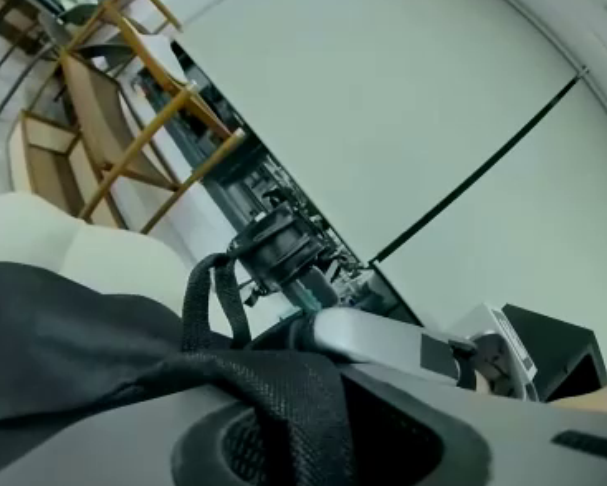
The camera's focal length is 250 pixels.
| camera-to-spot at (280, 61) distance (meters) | 1.067 |
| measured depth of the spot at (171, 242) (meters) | 0.904 |
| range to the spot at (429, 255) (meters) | 0.942 |
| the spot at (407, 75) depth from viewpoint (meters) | 0.965 |
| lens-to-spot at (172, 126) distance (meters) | 1.327 |
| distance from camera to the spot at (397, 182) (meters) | 0.969 |
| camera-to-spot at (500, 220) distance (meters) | 0.890 |
